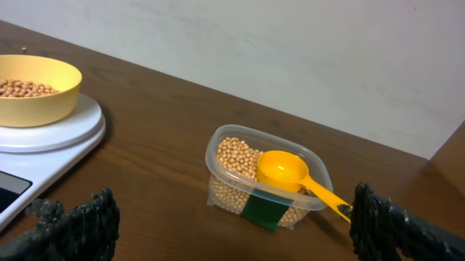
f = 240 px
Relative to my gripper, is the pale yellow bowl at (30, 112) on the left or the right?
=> Left, I think.
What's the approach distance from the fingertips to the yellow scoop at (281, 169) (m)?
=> I'd say 0.188 m.
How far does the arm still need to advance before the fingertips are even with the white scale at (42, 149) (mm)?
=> About 156 mm along the axis.
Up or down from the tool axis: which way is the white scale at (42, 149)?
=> You'd move down.
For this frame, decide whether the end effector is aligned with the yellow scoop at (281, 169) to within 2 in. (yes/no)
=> No
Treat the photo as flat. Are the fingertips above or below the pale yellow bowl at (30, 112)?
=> The fingertips appear below the pale yellow bowl at (30, 112) in the photo.
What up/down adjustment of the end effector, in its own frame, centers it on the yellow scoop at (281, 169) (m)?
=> Move 0.105 m down.
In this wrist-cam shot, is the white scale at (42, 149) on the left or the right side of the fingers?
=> Left for the white scale at (42, 149).
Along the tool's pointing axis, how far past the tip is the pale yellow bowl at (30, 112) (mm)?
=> Around 159 mm to go.
